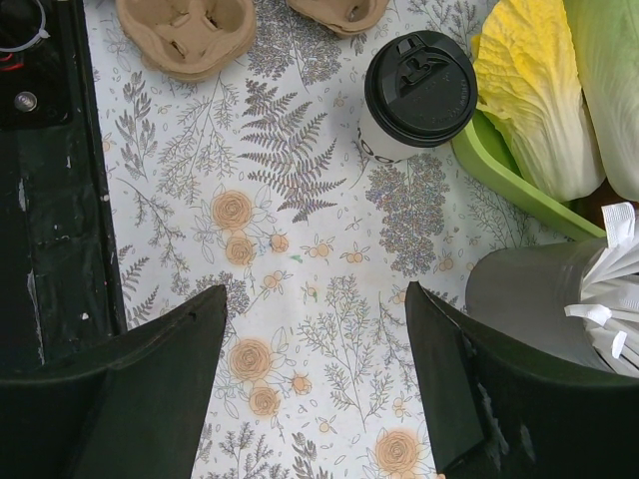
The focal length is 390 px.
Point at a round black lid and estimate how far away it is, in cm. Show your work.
Position in the image: (420, 87)
Edges: (382, 49), (461, 128)
Apparent span = sqrt((461 - 382)^2 + (128 - 49)^2) = 112 px
Physical span ≈ 8.5 cm
Depth = focal length * physical span / apparent span = 390 * 8.5 / 112 = 29.6 cm
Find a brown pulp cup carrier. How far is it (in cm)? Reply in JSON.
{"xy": [187, 39], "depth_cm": 37.9}
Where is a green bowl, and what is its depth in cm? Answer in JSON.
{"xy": [484, 157], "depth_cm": 33.7}
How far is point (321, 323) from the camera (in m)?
0.388
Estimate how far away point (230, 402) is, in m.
0.372
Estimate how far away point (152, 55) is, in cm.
33.3
